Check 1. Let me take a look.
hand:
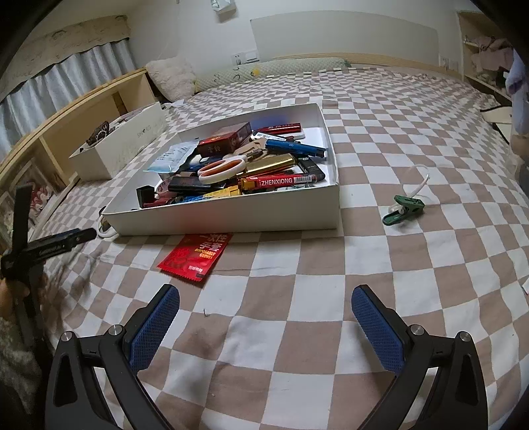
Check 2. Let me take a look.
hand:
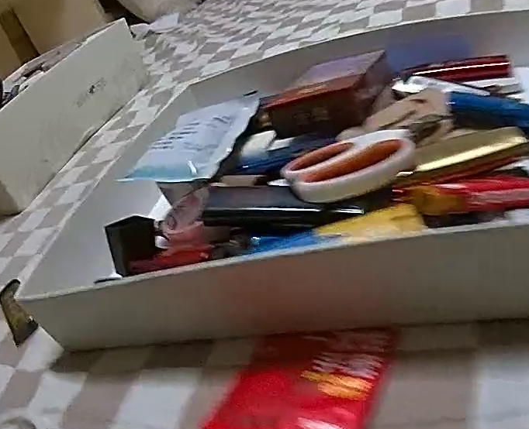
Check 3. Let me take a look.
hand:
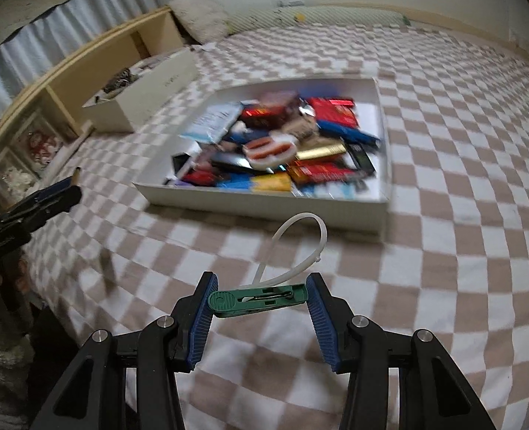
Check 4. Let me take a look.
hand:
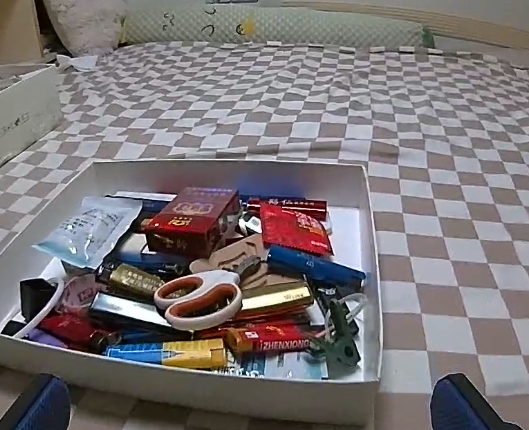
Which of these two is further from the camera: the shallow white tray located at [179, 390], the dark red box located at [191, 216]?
The dark red box
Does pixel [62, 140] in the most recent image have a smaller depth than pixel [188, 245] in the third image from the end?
No
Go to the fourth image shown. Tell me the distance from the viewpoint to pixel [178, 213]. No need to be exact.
About 36 cm
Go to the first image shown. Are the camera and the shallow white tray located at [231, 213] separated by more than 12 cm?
Yes
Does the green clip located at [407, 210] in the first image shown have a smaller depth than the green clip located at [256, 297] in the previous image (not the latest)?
No
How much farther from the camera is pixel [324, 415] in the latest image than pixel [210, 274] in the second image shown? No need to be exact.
5 cm
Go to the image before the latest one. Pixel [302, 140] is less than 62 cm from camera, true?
Yes
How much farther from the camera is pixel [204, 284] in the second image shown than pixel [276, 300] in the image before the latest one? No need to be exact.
8 cm
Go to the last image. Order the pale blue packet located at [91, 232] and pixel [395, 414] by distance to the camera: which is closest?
Pixel [395, 414]
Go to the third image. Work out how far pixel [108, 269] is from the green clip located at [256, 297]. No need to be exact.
About 25 cm
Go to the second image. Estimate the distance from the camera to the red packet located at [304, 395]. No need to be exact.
About 16 cm
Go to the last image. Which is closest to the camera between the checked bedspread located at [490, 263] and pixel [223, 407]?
Pixel [223, 407]
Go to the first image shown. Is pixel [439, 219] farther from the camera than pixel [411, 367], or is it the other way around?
Pixel [439, 219]
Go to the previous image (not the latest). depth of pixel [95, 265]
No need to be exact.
About 26 cm
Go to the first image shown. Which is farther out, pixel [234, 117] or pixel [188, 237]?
Pixel [234, 117]
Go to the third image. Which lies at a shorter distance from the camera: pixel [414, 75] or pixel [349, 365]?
Pixel [349, 365]
